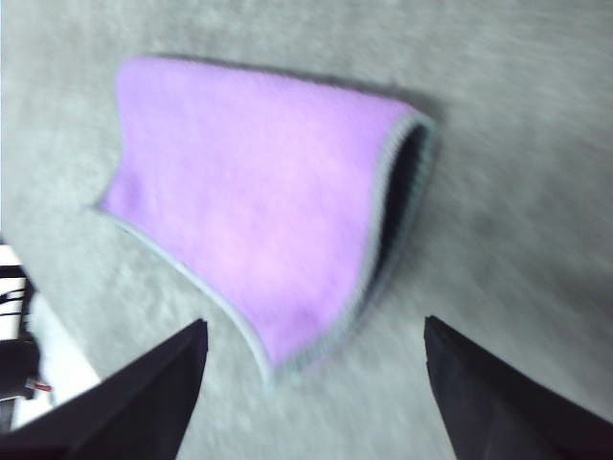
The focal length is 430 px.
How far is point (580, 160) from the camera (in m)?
0.126
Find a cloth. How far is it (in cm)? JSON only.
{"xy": [250, 220], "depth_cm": 22.0}
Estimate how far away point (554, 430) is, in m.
0.071
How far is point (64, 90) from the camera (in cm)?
43.5
